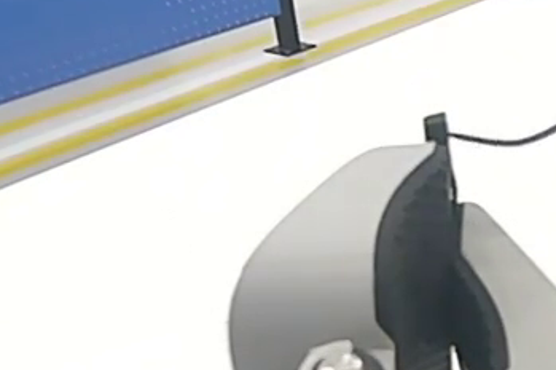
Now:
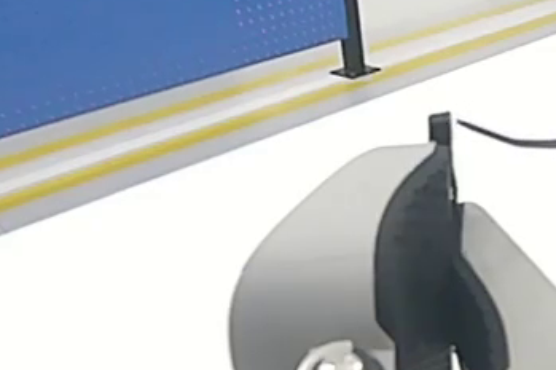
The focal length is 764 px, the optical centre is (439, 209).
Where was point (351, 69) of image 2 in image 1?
[285, 46]
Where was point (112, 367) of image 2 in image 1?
[25, 358]
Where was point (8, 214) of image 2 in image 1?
out of view
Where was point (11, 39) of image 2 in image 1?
out of view
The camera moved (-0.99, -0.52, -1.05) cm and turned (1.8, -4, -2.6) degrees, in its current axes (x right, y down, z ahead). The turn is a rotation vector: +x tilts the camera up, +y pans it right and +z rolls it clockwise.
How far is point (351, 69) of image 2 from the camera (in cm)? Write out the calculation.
In image 1: (285, 46)
Lens distortion: small
With the camera's turn undone = (285, 46) rotated by (-1.8, 4, 2.6) degrees = (347, 67)
Parallax in x = 347 - 351 = -4 px, too small to triangulate
Estimated depth ~ 266.4 cm
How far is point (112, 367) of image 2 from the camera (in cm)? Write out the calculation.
In image 1: (25, 358)
Lens distortion: too large to triangulate
Estimated depth ~ 34.3 cm
